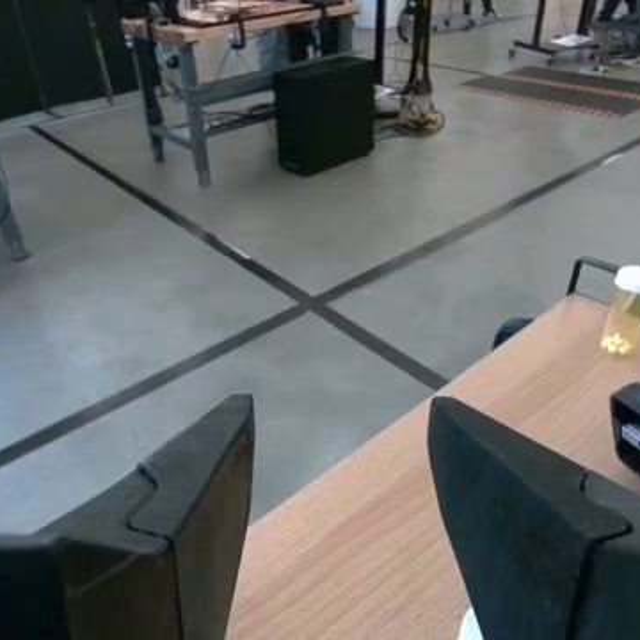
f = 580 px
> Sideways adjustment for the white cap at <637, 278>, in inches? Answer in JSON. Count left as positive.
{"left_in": -8.5}
